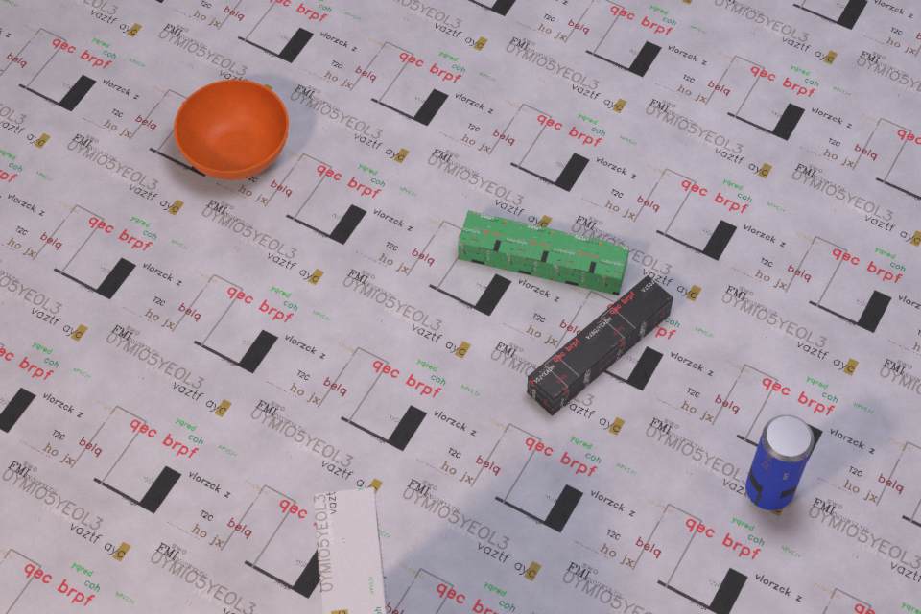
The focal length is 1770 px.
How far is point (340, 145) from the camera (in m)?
2.160
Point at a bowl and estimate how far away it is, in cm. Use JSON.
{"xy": [231, 129], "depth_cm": 216.7}
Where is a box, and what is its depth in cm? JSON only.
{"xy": [599, 345], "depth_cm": 197.3}
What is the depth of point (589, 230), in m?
2.098
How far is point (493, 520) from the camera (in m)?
1.914
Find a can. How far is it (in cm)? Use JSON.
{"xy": [779, 461], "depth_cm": 181.1}
